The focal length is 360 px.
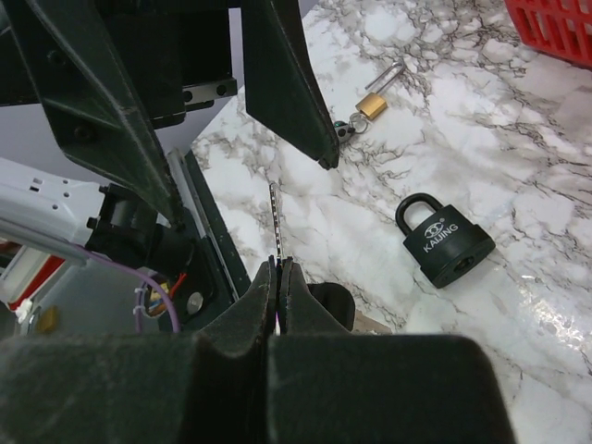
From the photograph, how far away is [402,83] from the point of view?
0.427 meters

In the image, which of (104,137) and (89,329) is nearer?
(104,137)

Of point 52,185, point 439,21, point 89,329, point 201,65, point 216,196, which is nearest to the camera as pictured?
point 201,65

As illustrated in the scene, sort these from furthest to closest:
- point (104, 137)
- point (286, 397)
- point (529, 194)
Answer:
point (529, 194) > point (104, 137) > point (286, 397)

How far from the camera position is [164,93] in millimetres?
174

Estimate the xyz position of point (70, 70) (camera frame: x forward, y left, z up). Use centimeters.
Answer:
(14.1, 8.9, 6.0)

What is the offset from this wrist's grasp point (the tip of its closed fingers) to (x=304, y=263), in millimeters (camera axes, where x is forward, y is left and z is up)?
(253, -13, -24)

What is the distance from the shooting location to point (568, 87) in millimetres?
308

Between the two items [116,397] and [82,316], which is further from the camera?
[82,316]

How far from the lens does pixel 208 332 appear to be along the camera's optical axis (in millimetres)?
78

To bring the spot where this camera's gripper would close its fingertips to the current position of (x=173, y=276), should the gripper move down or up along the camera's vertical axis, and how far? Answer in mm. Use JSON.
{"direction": "down", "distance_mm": 54}

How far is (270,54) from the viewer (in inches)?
6.40

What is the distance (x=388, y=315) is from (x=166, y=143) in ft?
1.904

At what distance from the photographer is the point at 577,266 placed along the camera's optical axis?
251mm

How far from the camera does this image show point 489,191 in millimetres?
310

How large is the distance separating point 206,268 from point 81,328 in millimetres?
334

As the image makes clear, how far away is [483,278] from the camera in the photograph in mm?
284

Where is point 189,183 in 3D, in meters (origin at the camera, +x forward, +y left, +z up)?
(0.638, 0.192, 0.071)

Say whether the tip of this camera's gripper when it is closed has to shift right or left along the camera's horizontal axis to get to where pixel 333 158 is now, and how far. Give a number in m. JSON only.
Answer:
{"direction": "right", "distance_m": 0.021}

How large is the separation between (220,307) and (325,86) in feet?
1.101

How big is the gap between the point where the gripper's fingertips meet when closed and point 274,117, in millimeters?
78

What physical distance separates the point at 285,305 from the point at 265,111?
118 millimetres

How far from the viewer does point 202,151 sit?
65.8 cm

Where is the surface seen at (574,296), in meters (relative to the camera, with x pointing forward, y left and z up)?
(0.245, -0.188, -0.049)

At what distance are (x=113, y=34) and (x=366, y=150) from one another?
12.16 inches

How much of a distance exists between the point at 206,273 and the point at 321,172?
20.2 centimetres

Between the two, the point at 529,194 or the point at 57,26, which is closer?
the point at 57,26
